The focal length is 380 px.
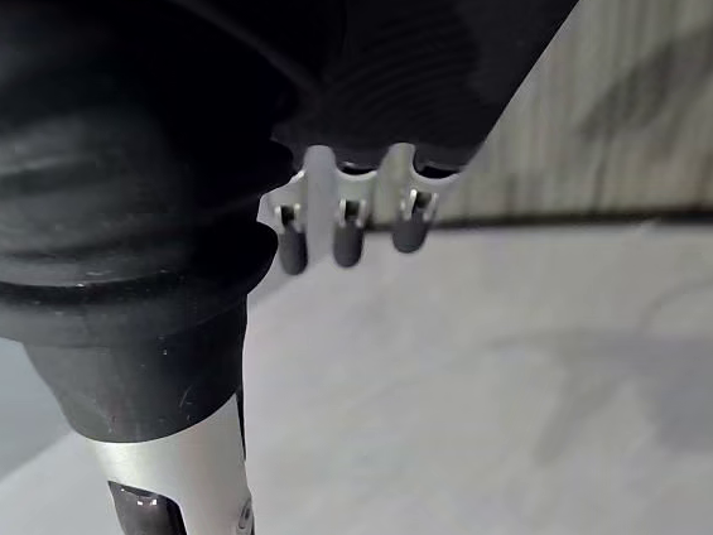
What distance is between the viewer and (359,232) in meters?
0.199

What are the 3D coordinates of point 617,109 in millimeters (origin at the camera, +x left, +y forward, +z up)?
(-344, 538, 209)

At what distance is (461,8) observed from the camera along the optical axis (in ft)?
0.231

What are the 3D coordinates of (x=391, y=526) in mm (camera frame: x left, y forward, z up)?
(-25, 266, -188)

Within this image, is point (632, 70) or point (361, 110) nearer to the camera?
point (361, 110)

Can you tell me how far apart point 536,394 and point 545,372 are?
2.8cm

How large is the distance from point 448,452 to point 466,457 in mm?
14

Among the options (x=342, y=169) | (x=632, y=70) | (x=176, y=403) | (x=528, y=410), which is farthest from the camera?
(x=632, y=70)

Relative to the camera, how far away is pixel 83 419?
2.42 inches

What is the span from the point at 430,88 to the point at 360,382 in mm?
340

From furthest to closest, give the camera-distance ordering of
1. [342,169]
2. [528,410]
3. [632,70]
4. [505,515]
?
[632,70], [528,410], [505,515], [342,169]

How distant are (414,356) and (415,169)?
0.950 feet

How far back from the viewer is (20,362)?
13.85 inches

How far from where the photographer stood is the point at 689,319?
37.9 cm

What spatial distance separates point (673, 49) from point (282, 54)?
2.002 ft

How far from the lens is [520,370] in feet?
1.206

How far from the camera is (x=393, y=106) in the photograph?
93 mm

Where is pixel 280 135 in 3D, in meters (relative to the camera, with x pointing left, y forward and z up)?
(0.017, 0.084, 0.029)

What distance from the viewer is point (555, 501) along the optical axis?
264 mm

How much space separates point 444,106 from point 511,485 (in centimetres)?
28.5

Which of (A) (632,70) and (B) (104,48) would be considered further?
(A) (632,70)

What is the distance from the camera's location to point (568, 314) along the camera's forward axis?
41.8 centimetres

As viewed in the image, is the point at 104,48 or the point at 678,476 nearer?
the point at 104,48
